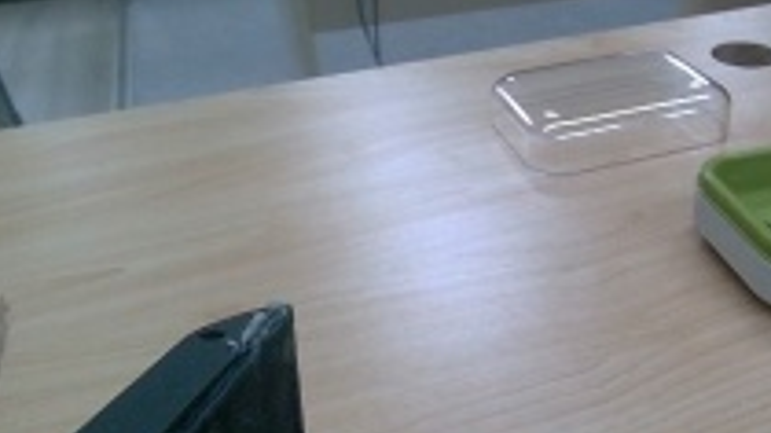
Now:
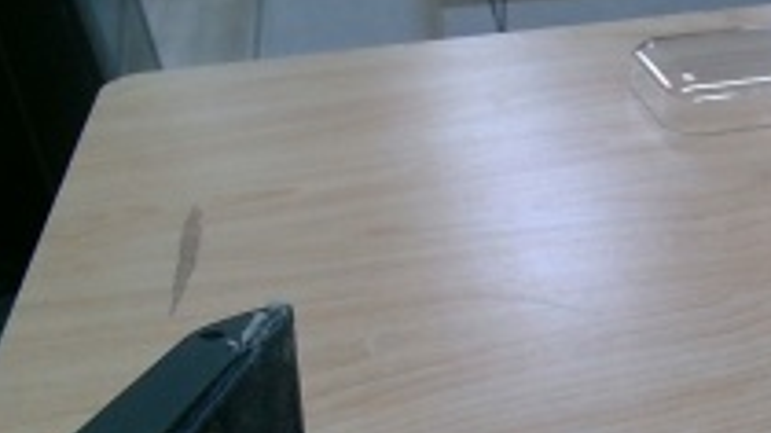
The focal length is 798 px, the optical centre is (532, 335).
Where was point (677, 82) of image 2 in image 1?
[539, 119]
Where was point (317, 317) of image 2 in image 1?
hidden
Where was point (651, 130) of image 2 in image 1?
[516, 172]
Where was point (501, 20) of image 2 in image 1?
[375, 44]
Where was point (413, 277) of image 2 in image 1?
hidden
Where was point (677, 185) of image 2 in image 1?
[544, 233]
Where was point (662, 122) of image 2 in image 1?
[527, 163]
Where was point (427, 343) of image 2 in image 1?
out of view
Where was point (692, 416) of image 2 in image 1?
out of view
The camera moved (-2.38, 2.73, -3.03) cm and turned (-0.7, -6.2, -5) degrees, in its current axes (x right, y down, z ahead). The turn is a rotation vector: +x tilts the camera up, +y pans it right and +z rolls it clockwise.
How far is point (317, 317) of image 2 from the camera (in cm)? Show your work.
In image 1: hidden, so can't triangulate
Depth by eye: about 35.0 cm
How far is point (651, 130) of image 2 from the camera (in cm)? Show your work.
In image 1: (516, 172)
Lens distortion: small
Without the rotation = (516, 172) rotated by (0.7, 6.2, 5) degrees = (617, 164)
Disparity in x = 617 - 651 = -34 px
Pixels from centre = 617 - 532 = 85 px
Depth = (focal length * move right - pixels from centre * move ahead) / disparity = (798 * (-2.38) - 85 * (-3.03)) / (-34) = (-1899.24 - (-257.55)) / (-34) = -1641.69 / (-34) = 48.3 cm
